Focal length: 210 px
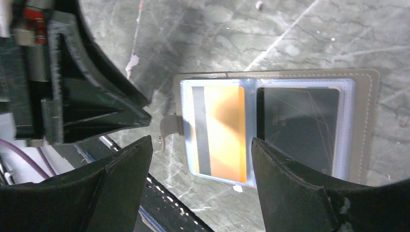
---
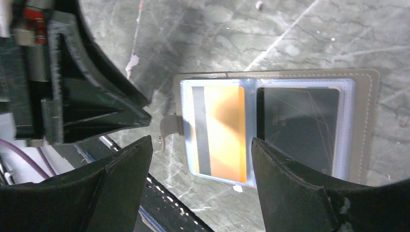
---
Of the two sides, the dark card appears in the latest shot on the right.
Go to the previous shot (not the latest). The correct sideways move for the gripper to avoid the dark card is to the left.
